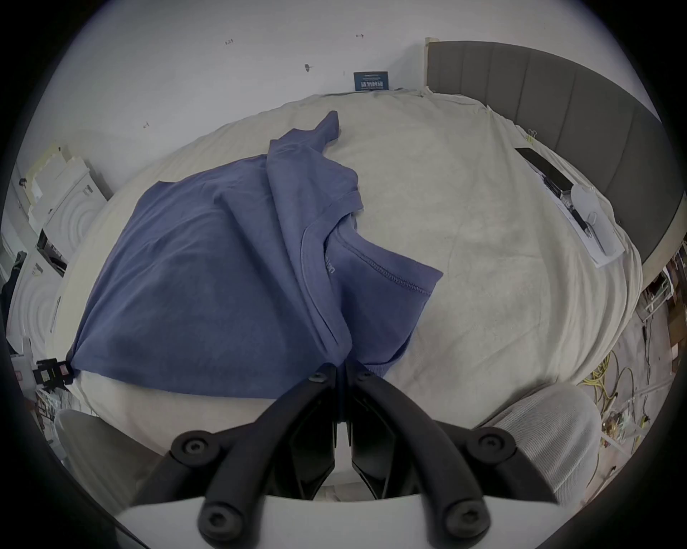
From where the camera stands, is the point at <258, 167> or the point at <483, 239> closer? The point at <483, 239>
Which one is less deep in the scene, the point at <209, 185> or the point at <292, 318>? The point at <292, 318>
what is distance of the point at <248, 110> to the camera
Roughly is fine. 75 cm
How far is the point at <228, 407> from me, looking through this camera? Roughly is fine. 13 cm
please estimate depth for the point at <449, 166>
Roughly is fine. 24 cm
